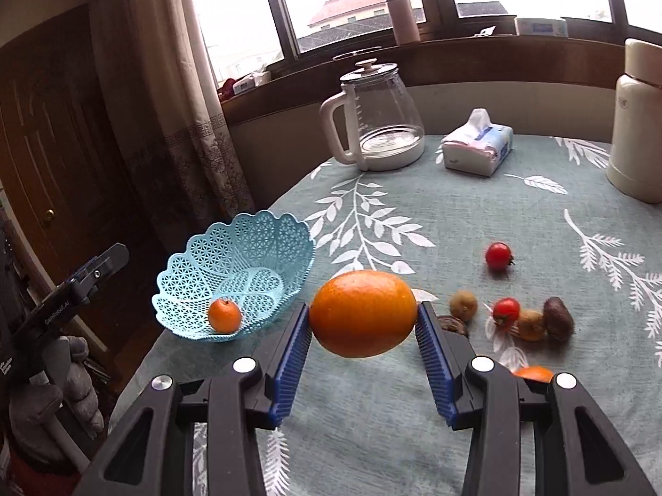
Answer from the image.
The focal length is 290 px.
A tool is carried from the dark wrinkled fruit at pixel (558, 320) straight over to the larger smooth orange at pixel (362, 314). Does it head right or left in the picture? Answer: Left.
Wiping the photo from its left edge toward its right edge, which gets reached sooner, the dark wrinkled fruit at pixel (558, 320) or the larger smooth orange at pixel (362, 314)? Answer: The larger smooth orange.
